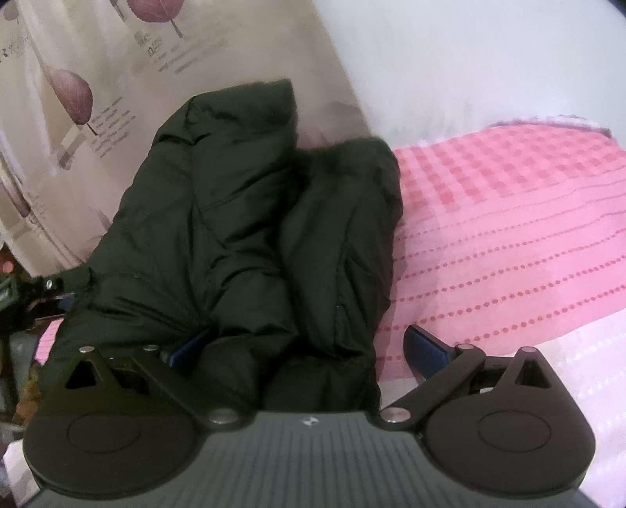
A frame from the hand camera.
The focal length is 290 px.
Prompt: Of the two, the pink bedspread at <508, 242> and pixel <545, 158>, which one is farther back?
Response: Pixel <545, 158>.

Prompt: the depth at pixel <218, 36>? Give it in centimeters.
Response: 29.5 centimeters.

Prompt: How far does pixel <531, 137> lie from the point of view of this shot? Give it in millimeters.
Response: 244 millimeters.

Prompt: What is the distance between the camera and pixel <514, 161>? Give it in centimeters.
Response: 22.1 centimeters.

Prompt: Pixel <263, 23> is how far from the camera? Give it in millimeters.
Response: 285 millimeters.

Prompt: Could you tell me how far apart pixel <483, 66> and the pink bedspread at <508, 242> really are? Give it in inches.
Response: 11.8 inches.

